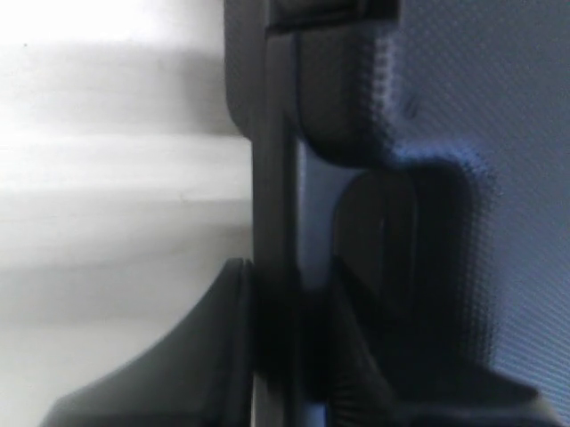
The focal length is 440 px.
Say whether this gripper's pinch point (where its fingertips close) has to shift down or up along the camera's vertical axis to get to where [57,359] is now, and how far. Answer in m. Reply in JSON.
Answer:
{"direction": "down", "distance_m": 0.033}

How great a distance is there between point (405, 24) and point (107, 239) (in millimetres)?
141

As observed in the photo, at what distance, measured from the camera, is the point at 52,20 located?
0.152 meters

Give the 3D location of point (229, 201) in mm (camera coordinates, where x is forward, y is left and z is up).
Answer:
(186, 23, -3)

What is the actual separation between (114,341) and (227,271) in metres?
0.100

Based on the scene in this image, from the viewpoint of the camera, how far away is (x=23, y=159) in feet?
0.513

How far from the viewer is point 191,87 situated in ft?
0.565

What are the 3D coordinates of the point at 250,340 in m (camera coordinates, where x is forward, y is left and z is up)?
(0.092, 0.007, -0.031)

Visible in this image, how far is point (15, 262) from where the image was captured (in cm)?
16.2

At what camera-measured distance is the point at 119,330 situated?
18.0cm

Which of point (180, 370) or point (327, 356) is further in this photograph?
point (327, 356)

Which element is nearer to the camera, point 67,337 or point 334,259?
point 334,259

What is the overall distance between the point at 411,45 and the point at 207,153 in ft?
0.391

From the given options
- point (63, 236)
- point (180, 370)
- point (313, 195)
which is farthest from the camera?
point (63, 236)

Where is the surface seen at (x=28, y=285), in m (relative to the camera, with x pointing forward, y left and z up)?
(0.165, 0.095, -0.034)

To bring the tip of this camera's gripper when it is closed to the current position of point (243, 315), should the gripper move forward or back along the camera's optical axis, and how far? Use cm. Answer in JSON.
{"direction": "back", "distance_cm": 3.2}

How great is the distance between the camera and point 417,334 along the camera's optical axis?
0.251ft

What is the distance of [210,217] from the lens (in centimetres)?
18.4

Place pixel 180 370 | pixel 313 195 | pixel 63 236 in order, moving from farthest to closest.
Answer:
pixel 63 236, pixel 313 195, pixel 180 370

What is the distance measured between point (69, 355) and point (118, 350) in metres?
0.018

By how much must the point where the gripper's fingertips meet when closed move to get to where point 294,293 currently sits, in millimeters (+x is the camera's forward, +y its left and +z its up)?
(-26, -1, 11)

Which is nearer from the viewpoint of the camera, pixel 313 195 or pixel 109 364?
pixel 313 195

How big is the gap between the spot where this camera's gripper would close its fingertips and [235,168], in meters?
0.080

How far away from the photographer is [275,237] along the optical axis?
94 mm

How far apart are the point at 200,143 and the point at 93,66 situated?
47mm

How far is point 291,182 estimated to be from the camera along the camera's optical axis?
0.295ft
